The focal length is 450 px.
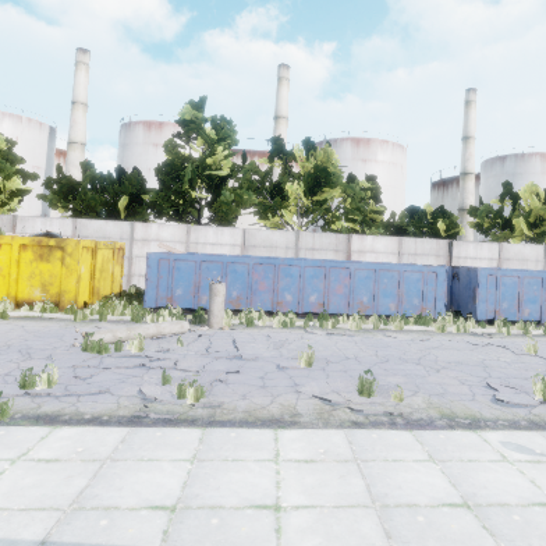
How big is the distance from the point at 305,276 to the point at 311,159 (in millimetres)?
12090

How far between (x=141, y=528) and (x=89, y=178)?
2760 centimetres

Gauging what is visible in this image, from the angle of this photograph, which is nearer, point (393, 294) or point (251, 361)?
point (251, 361)

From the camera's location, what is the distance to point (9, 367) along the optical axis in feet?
31.7

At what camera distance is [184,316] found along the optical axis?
1615cm

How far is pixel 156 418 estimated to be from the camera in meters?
7.04

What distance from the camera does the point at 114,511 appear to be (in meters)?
4.65

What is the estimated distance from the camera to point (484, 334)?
49.0 ft

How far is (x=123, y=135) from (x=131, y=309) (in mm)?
46052

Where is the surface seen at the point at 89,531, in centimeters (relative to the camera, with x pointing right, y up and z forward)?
(-159, -227, 435)

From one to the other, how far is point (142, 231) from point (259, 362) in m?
15.9

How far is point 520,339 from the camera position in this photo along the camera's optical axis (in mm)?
14674

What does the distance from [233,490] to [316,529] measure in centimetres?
107

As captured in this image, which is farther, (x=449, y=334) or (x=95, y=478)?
(x=449, y=334)

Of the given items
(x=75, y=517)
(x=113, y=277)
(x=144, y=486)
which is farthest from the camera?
(x=113, y=277)

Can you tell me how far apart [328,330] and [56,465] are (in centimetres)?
1039

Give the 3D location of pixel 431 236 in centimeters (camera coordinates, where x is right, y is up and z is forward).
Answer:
(1080, 255, 2918)

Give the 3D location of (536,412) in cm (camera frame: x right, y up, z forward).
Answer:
(460, -242, 750)

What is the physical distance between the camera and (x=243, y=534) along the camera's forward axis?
169 inches

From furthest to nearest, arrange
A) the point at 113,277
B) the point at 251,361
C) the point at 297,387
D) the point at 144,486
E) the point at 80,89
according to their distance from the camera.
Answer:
the point at 80,89
the point at 113,277
the point at 251,361
the point at 297,387
the point at 144,486

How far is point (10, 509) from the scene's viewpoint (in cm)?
471

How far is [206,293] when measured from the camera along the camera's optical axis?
17.5m

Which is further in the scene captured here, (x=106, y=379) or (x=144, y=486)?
(x=106, y=379)
